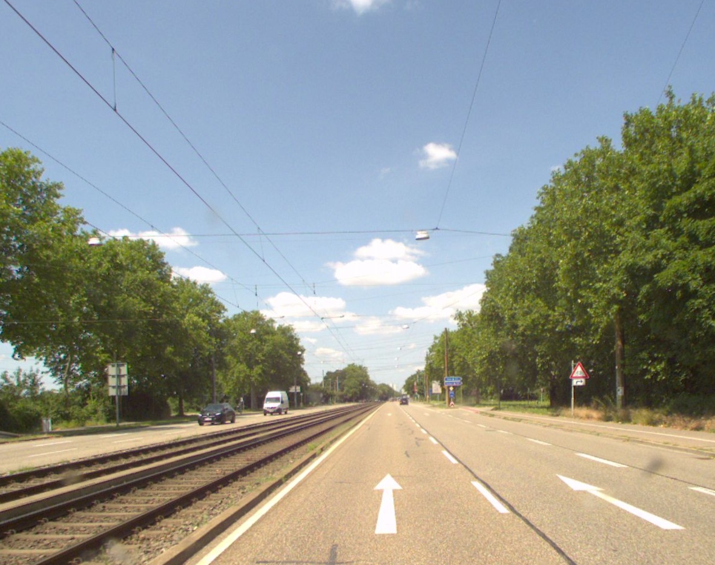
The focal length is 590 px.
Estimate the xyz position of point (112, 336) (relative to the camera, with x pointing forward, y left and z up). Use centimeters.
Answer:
(4763, 1937, -442)

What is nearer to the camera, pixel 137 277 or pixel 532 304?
pixel 532 304

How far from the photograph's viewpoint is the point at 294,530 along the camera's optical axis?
6555mm

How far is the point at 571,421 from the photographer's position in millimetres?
31825

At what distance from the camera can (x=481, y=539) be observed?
5.86 m

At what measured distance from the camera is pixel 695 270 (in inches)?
805

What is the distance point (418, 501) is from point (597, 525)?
2684mm

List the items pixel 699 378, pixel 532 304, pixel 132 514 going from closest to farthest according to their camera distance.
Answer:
pixel 132 514 → pixel 699 378 → pixel 532 304

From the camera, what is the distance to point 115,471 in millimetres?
12660

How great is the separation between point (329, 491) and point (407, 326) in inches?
1701

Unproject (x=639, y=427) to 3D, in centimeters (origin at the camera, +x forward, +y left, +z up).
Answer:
(2359, -1192, -599)

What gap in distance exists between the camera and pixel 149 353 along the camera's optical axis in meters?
57.2

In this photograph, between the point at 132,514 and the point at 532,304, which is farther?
the point at 532,304

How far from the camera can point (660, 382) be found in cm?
2857

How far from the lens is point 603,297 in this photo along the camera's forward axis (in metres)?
26.9

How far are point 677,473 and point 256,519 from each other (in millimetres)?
8431

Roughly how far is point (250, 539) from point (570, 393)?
167ft

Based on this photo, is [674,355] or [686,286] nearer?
[686,286]

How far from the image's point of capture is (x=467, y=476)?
10742 mm

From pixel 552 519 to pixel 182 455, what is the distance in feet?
40.5

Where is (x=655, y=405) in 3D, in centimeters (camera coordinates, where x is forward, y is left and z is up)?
(3021, -1607, -646)

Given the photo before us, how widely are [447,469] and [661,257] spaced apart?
14.0 meters

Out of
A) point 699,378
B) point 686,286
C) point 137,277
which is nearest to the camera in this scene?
point 686,286
